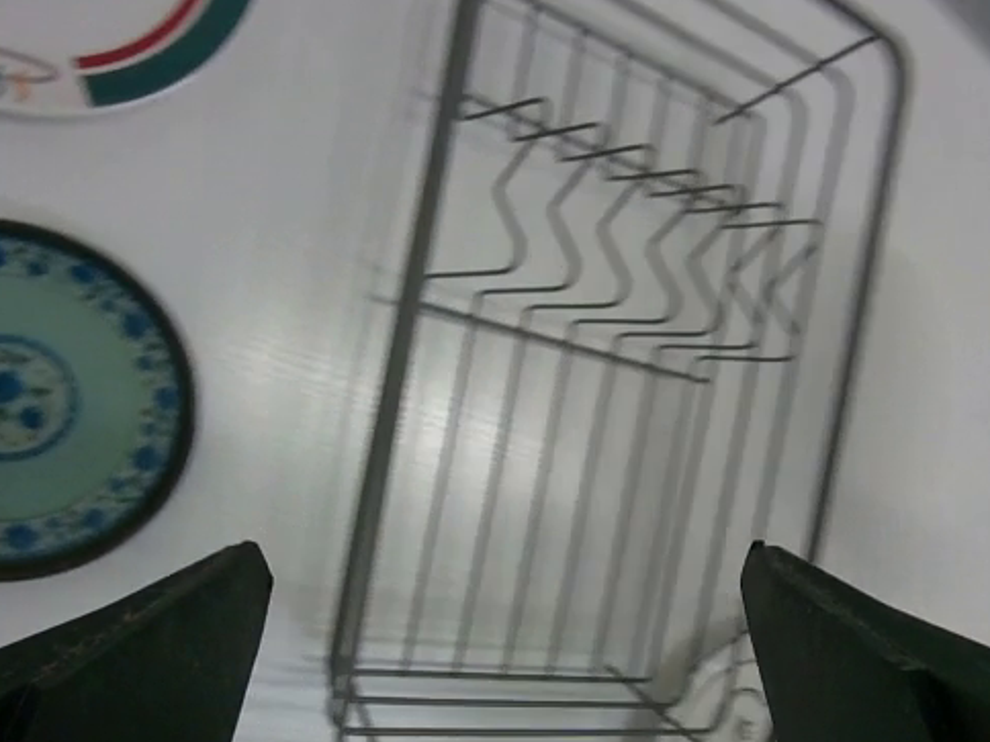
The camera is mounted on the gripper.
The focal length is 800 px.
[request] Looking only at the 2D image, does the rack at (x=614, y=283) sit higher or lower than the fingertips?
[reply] The rack at (x=614, y=283) is higher in the 2D image.
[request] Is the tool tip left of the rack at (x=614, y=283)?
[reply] Yes.
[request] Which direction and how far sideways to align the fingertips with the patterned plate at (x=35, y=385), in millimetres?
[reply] From here, 210 millimetres to the left.
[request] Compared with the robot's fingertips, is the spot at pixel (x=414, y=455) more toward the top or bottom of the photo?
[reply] The spot at pixel (x=414, y=455) is nearer the top of the photo than the robot's fingertips.
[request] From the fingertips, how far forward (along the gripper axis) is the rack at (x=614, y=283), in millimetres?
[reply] Around 311 millimetres forward.
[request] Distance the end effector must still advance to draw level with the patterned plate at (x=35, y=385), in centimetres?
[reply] Something like 16.9 centimetres.
